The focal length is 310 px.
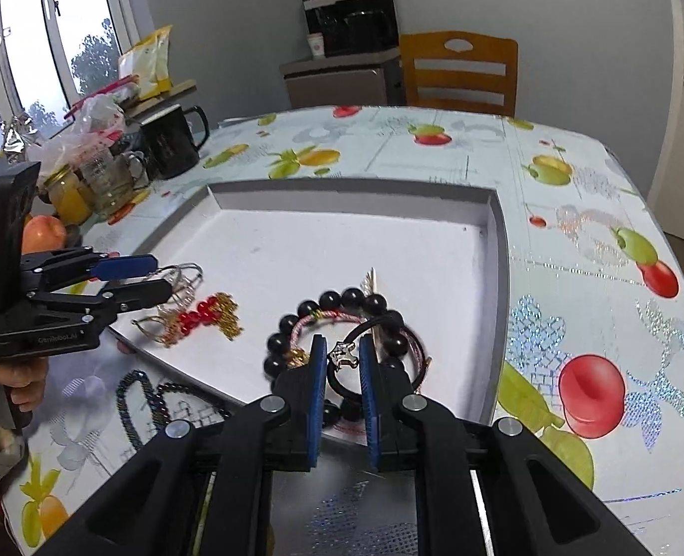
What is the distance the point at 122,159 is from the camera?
15.96 inches

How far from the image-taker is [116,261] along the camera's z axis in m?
0.196

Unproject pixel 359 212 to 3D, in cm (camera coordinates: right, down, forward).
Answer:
(1.6, -5.7, 26.4)

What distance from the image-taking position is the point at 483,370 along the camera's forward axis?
138 millimetres

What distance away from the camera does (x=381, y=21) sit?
87.5 cm

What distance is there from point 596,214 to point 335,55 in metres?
1.176

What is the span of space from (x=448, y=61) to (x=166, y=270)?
1085mm

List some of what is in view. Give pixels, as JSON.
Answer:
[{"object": "black bead bracelet", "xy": [339, 300]}, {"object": "black cord bracelet", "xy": [368, 326]}]

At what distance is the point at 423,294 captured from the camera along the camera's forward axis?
195 millimetres

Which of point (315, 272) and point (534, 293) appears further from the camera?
point (315, 272)

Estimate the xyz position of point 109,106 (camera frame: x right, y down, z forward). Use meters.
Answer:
(-0.528, -0.386, 0.464)

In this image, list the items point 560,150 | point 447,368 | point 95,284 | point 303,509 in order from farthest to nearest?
point 560,150
point 95,284
point 447,368
point 303,509

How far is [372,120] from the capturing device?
1.517 ft

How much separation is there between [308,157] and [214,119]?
100.6 centimetres

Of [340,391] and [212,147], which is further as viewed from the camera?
[212,147]

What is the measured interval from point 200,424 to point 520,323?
0.206 metres

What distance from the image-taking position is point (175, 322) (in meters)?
0.206

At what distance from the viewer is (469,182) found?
287 mm
